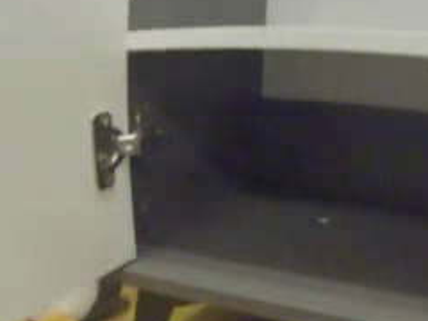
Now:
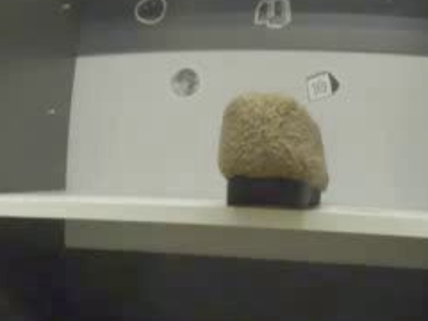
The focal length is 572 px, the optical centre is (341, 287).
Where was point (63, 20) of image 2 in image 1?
out of view
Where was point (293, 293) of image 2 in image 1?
out of view
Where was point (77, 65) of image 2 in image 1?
out of view
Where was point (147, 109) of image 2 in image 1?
out of view
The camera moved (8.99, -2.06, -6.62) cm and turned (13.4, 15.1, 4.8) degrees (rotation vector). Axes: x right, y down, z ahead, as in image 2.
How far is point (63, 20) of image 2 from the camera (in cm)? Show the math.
Same point in image 1: out of view, so can't triangulate
Depth ≈ 58.6 cm
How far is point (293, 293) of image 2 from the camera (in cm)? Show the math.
Same point in image 1: out of view, so can't triangulate
Depth ≈ 66.8 cm
